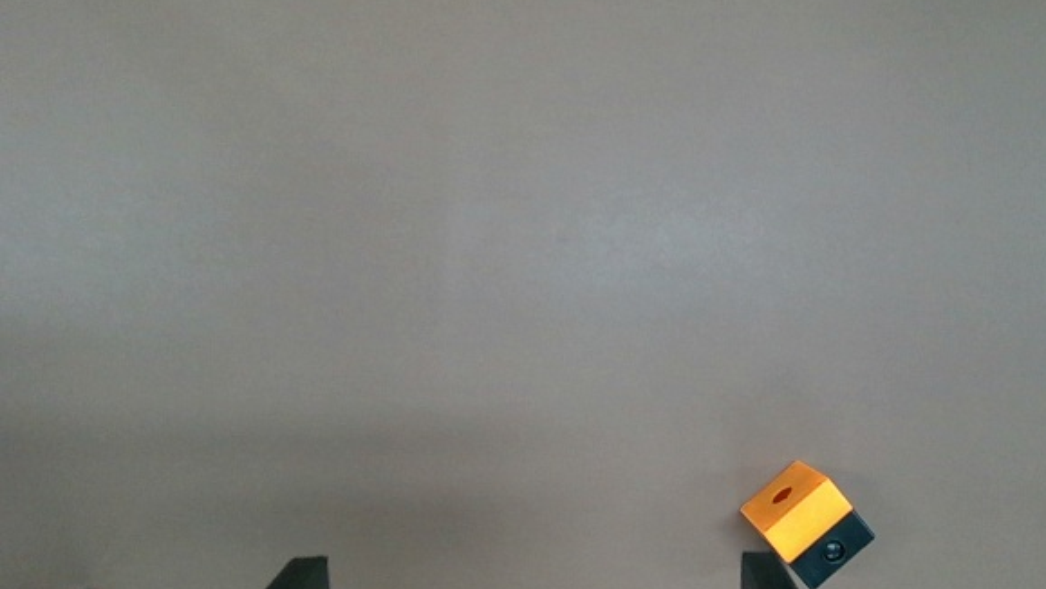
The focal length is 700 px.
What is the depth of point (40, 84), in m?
0.609
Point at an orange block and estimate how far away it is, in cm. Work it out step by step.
Pixel: (801, 506)
Edge pixels: (764, 537), (830, 480)
Span in the image = sqrt((830 - 764)^2 + (537 - 480)^2) = 87 px
Physical span: about 7.2 cm
Depth = focal length * physical span / span in the image = 700 * 7.2 / 87 = 57.9 cm
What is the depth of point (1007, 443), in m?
0.655
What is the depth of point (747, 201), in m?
0.642
